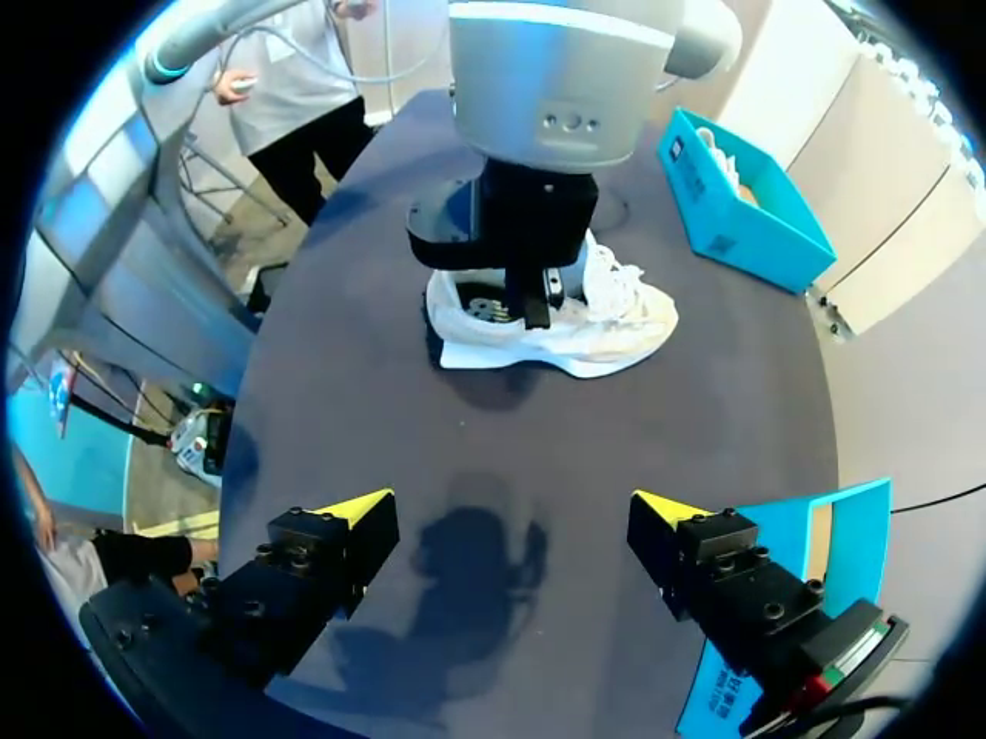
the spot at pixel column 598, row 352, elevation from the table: 4cm
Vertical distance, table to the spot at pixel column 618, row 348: 5cm
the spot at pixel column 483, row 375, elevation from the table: 0cm
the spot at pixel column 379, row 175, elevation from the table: 0cm
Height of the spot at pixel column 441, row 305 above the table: 9cm
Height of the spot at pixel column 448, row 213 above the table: 20cm
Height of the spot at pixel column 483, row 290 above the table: 5cm
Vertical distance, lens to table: 34cm
